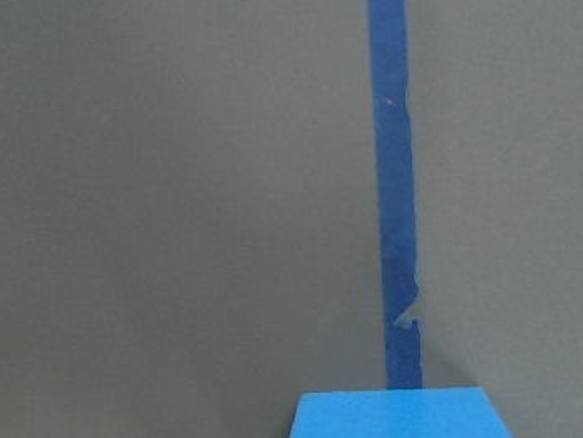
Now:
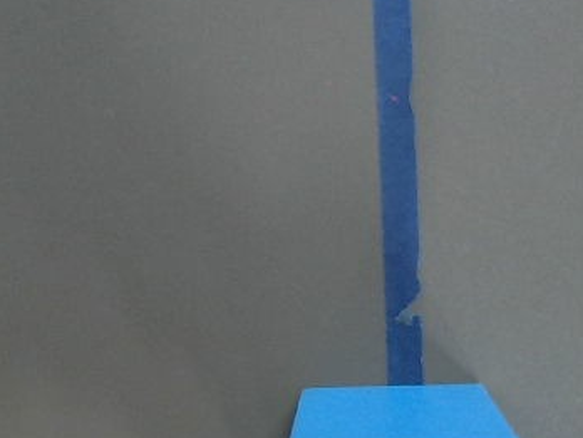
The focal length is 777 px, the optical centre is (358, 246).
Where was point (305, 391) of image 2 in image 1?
[304, 396]
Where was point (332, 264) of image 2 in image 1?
[329, 268]
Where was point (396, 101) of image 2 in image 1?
[391, 105]
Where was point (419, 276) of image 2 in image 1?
[417, 279]
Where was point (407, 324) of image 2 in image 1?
[406, 328]
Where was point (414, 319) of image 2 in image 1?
[413, 323]
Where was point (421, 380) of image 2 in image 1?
[420, 383]
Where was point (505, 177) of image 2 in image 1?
[502, 179]
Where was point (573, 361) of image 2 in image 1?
[573, 364]
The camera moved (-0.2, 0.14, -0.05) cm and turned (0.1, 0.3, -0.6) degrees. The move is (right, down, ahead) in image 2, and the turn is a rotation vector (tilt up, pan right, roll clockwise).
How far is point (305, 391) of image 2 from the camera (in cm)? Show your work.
In image 1: (304, 396)
Lens distortion: small
Without the rotation = (304, 396) rotated by (-0.1, -0.3, 0.6) degrees = (298, 397)
Parallax in x = 298 - 305 = -7 px, too small to triangulate
Estimated depth: about 21.0 cm
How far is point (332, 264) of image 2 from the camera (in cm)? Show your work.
In image 1: (329, 268)
Lens distortion: small
Without the rotation = (329, 268) rotated by (-0.1, -0.3, 0.6) degrees = (325, 269)
Parallax in x = 325 - 332 = -7 px, too small to triangulate
Estimated depth: about 21.1 cm
